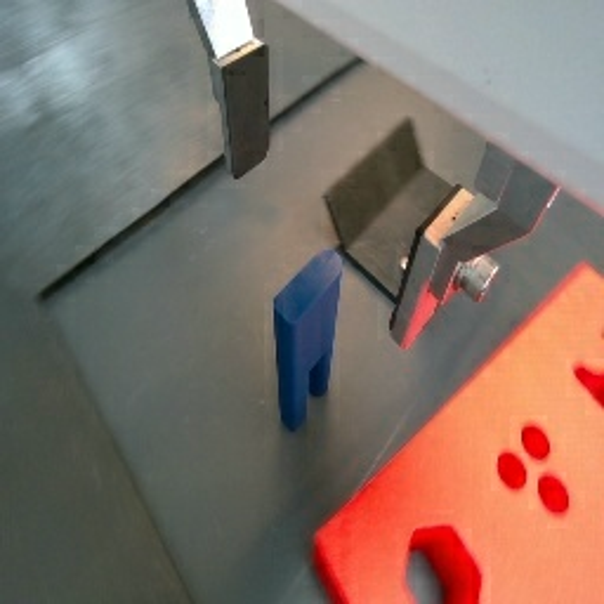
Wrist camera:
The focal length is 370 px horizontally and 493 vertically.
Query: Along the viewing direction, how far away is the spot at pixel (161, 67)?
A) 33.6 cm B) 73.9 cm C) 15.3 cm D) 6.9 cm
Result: A) 33.6 cm
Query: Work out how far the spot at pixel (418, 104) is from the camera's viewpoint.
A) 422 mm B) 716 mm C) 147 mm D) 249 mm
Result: A) 422 mm
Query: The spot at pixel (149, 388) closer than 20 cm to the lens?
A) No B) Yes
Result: A) No
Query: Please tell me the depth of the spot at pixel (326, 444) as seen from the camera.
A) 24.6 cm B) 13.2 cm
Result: A) 24.6 cm
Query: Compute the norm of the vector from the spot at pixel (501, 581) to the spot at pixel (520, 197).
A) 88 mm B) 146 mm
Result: B) 146 mm
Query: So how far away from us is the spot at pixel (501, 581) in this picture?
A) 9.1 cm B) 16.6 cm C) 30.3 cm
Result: B) 16.6 cm
